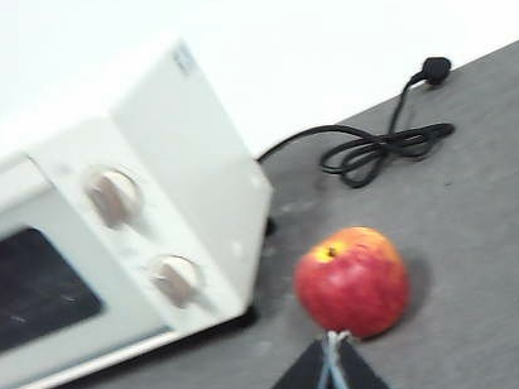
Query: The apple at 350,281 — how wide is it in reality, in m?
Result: 0.073
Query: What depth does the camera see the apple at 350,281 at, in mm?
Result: 364
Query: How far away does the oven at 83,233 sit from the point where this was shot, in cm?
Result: 39.8
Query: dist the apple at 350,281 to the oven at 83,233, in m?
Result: 0.190
